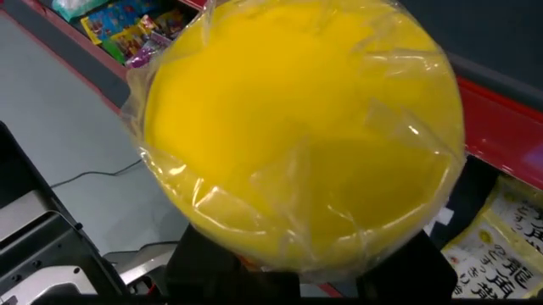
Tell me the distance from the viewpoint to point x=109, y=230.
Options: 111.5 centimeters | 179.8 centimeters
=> 111.5 centimeters
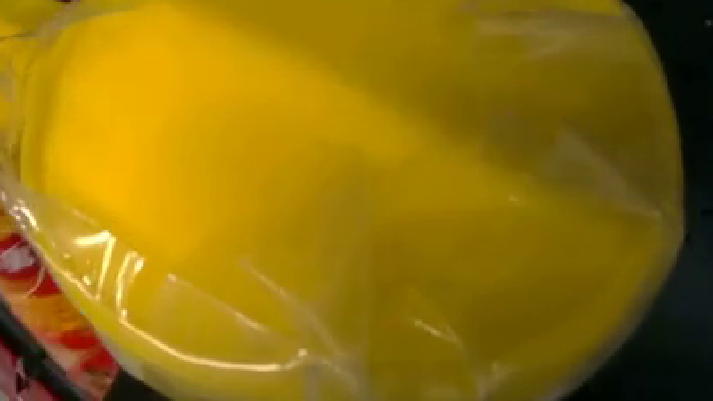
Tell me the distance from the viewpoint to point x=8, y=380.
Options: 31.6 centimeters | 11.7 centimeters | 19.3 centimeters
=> 31.6 centimeters
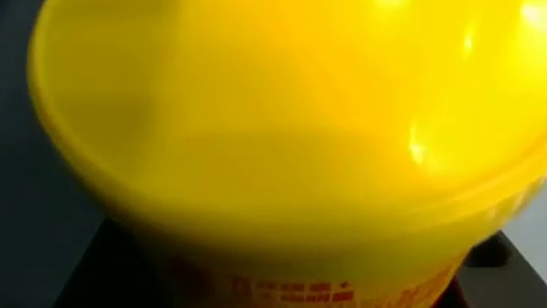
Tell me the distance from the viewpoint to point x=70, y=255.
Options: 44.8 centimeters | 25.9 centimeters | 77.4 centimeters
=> 25.9 centimeters
